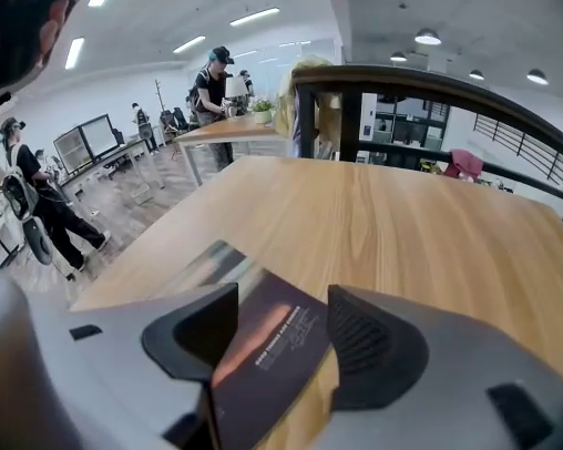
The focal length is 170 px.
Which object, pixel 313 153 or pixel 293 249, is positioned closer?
pixel 293 249

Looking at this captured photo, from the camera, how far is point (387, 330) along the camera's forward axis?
0.05 meters

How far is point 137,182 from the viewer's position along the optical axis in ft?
7.78

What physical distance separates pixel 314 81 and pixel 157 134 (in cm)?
581.5

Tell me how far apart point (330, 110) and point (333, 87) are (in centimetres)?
10.9

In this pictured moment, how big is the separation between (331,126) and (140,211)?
2.26m

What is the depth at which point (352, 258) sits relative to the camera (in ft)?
0.65

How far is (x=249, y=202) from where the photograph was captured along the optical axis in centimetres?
30.6

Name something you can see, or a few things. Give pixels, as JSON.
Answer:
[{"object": "person", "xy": [216, 91]}]

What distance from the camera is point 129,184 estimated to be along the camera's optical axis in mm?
2360

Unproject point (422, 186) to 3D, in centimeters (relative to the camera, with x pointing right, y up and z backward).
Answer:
(31.8, 7.7, -30.0)

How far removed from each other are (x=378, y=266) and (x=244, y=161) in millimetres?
440

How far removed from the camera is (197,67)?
3363 mm

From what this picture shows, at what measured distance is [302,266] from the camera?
0.20m

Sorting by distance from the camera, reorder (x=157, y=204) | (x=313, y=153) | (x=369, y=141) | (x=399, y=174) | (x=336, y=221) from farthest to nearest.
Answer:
(x=157, y=204) > (x=313, y=153) > (x=369, y=141) > (x=399, y=174) > (x=336, y=221)

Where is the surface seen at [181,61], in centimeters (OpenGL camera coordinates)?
(-322.8, 507.5, -327.5)

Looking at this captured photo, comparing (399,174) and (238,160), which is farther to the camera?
(238,160)

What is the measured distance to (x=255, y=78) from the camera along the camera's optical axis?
11.120ft
